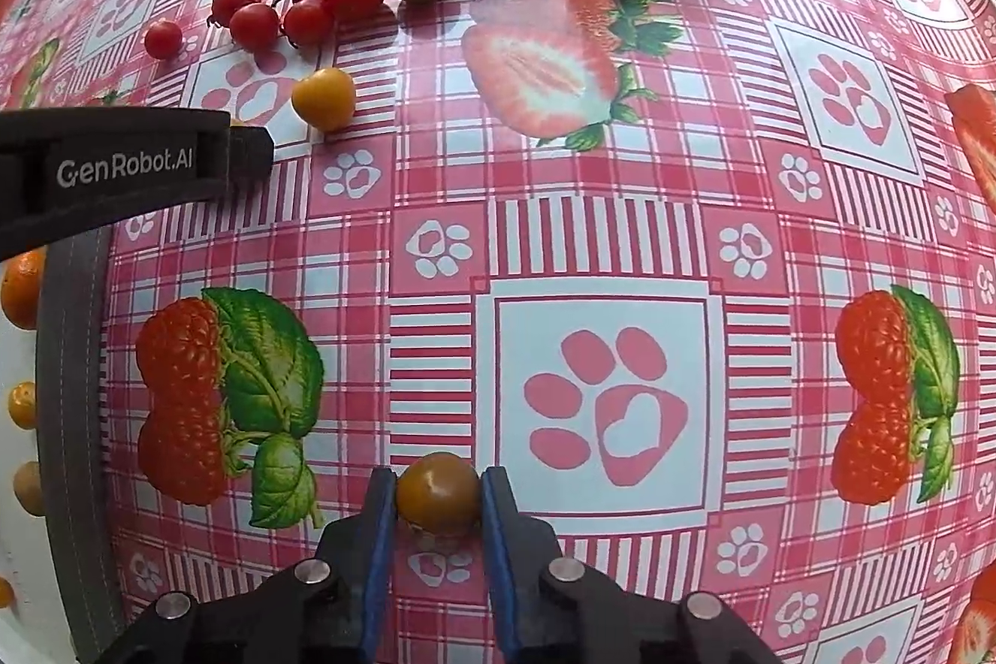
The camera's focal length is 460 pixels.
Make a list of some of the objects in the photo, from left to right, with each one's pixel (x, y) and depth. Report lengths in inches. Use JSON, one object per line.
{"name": "red cherry tomato", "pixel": [163, 39], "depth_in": 5.9}
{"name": "red cherry tomato", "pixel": [255, 26], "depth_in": 5.4}
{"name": "yellow cherry tomato", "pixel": [325, 99], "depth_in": 5.0}
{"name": "yellow cherry tomato", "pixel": [439, 493], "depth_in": 4.3}

